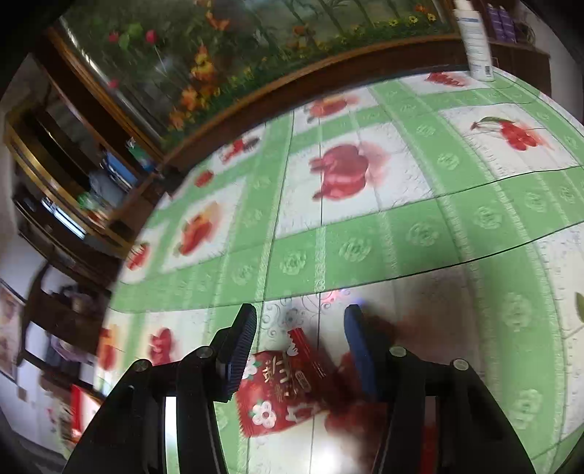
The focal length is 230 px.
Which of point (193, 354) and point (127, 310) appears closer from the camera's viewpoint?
point (193, 354)

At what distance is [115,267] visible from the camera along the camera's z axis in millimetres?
2768

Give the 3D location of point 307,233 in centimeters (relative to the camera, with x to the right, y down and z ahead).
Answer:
(0.7, -1.5, 18.4)

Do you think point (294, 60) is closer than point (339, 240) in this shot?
No

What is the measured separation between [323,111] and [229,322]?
0.332 metres

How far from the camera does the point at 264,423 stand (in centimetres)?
10.8

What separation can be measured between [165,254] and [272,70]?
3.283 feet

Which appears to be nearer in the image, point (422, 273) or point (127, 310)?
point (422, 273)

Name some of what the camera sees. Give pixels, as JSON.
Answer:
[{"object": "white bottle", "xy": [475, 40]}]

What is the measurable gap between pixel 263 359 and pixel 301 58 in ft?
3.709

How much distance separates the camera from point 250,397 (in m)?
0.122

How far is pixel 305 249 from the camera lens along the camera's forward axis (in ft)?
0.577

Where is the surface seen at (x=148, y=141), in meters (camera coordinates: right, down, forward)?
(-0.897, -0.659, 1.007)

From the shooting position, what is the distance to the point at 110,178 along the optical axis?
1147mm

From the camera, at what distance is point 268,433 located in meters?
0.105

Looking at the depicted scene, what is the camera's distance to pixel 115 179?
1.188m

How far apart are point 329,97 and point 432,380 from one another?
0.425 m

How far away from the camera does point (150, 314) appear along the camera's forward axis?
0.798 ft
